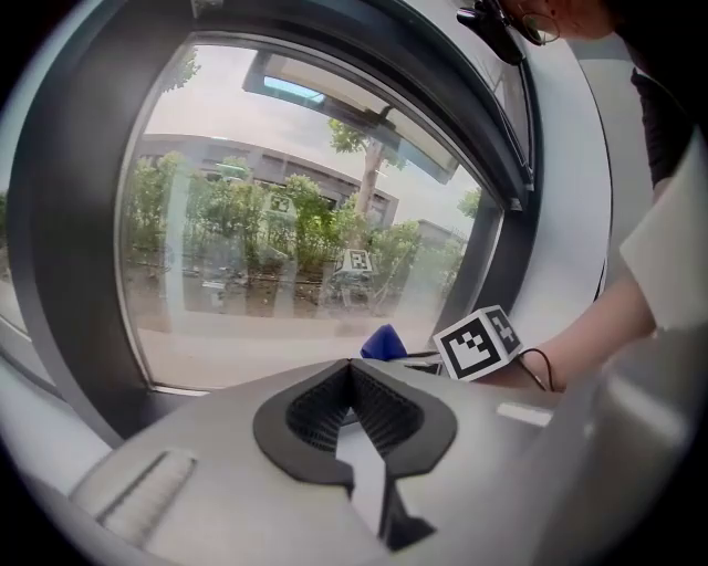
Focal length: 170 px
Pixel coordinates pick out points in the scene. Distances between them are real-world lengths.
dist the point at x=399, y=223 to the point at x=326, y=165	204 millimeters.
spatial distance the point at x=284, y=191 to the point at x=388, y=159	216 millimeters.
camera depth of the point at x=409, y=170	321 millimeters.
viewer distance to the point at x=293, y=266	311 millimeters.
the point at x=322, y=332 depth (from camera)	390 millimeters.
